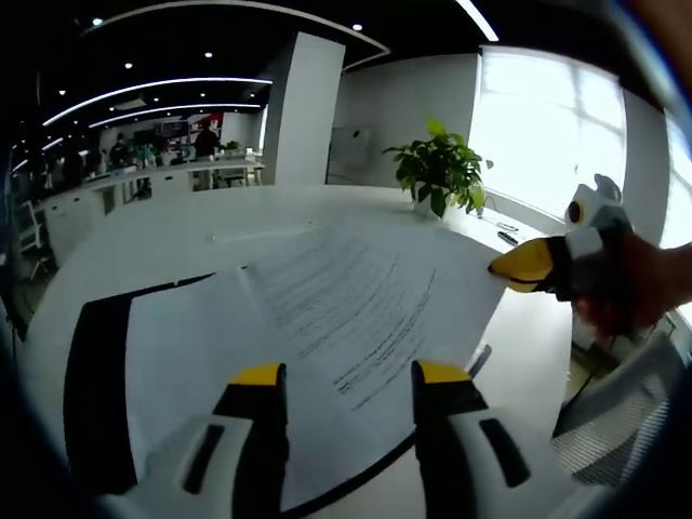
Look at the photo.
Distance of the potted plant seen at [438, 168] from the lens? Use millimetres.
About 689 mm.
Please tell me the depth of point [302, 199] as seen from the camera. Use millimetres.
About 785 mm.
At what distance from the camera does the page seen at [357, 302] appear? Use millimetres.
About 275 mm.
distance from camera to point [533, 231]? Use millimetres.
About 1143 mm.
Tell me how far into the scene point [205, 323] sits, measured from the camera. Use millimetres.
About 205 mm.
What's the range from the camera to point [315, 303]? Use millimetres.
About 261 mm.
Is distance camera to point [170, 341] smaller than 75 mm?
Nope.
need distance the potted plant seen at [438, 168] to the page seen at [357, 302]
Use millimetres.
About 624 mm.
